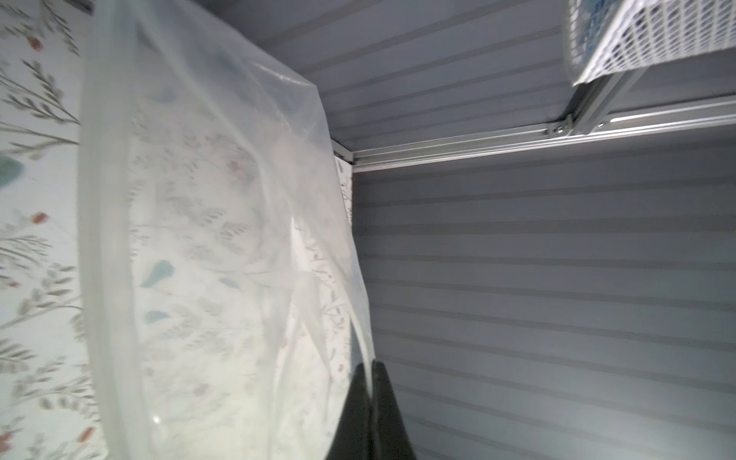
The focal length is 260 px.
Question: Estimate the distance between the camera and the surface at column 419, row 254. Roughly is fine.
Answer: roughly 599 mm

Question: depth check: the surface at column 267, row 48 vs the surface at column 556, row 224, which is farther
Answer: the surface at column 556, row 224

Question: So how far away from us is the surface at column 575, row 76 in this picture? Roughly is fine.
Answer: roughly 150 mm

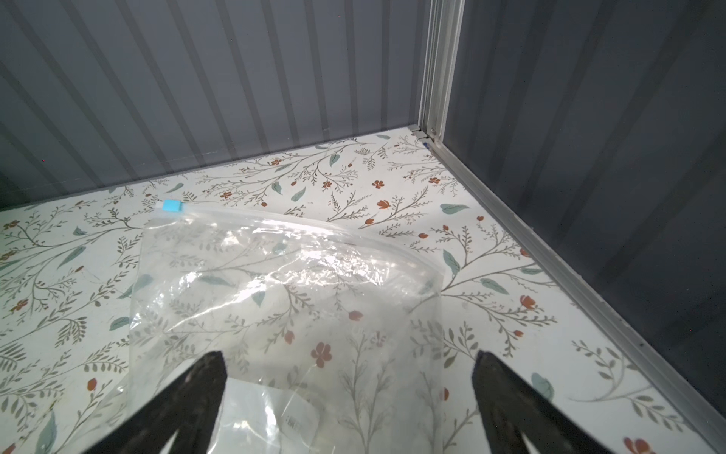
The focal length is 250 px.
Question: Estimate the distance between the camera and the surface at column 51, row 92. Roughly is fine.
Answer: roughly 346 mm

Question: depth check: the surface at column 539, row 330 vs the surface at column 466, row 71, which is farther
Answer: the surface at column 466, row 71

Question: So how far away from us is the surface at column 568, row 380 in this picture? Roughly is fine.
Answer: roughly 172 mm

